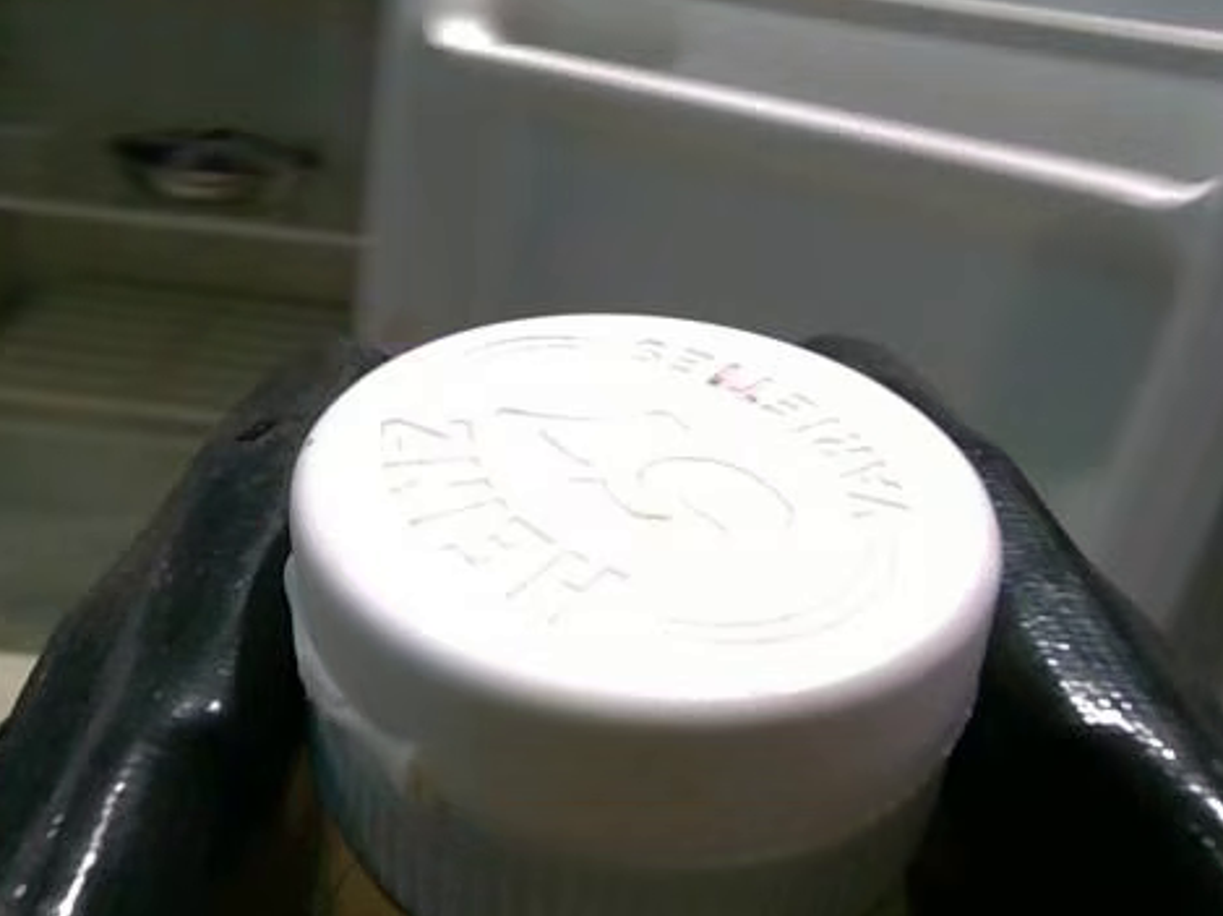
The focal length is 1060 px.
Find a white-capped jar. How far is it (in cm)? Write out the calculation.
Position in the image: (642, 583)
Endpoints: (298, 641), (984, 641)
Size in the image = 984 − 298 = 686 px
Real size ≈ 3.8 cm
Distance = focal length × real size / size in the image = 1060 × 3.8 / 686 = 5.9 cm
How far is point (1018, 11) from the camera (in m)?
0.348
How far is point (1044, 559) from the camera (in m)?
0.066
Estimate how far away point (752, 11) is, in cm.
40.5
